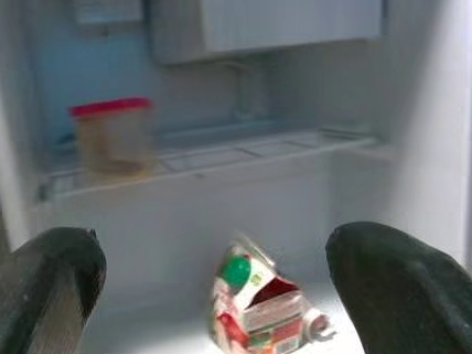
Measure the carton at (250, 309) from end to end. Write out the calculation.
True size ~ 11.0 cm
Opposite edges: (215, 272), (292, 352)
Size in pixels = sqrt((292 - 215)**2 + (352 - 272)**2) = 111 px
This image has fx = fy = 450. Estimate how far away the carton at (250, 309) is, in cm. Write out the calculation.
Depth = focal length * true size / size in pixels = 450 * 11.0 / 111 = 44.6 cm
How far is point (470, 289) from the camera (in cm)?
6.7
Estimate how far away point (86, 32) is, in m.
0.579
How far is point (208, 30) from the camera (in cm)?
39.3
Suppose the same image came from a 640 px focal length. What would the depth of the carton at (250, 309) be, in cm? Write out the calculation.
Depth = focal length * true size / size in pixels = 640 * 11.0 / 111 = 63.4 cm
